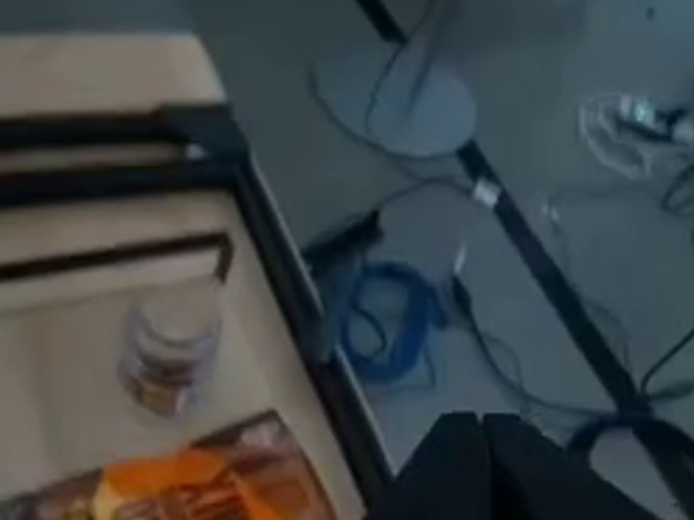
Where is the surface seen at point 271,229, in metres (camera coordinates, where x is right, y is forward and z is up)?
(-0.055, 0.684, 0.022)

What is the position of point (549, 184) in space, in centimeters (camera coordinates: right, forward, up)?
(47.1, 211.1, 17.4)

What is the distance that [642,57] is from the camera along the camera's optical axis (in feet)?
8.49

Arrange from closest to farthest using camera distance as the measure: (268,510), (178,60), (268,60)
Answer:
1. (268,510)
2. (178,60)
3. (268,60)

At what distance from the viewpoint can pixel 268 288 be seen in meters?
0.66

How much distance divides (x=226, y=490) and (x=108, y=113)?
417 millimetres

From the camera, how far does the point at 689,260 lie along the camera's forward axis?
207.3 cm

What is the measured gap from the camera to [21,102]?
716 millimetres

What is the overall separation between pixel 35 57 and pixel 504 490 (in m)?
0.74

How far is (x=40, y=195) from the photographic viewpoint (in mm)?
656

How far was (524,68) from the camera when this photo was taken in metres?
2.40

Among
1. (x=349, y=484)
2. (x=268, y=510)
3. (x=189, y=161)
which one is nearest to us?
(x=268, y=510)

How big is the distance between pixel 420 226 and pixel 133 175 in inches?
49.73

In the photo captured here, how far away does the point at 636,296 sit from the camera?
6.376 feet

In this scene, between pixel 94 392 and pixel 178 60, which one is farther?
pixel 178 60

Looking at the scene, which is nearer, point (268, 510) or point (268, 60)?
point (268, 510)

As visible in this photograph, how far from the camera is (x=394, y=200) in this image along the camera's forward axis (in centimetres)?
193.7

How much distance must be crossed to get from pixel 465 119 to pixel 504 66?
31.2 centimetres

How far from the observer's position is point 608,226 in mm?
2070

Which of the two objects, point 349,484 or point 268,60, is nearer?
point 349,484

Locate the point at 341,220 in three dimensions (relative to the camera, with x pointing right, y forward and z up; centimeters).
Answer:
(-0.8, 185.9, 7.7)

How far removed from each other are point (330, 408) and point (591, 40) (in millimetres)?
2209

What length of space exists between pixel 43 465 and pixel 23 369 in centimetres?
4.9
